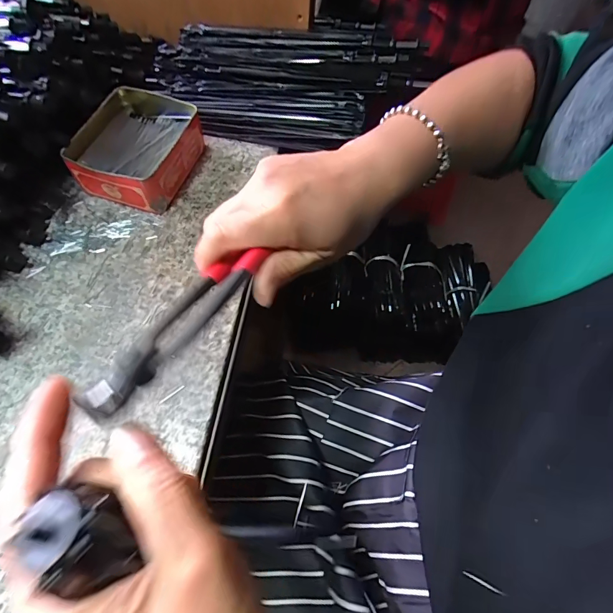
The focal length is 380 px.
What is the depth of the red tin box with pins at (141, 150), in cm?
39.8
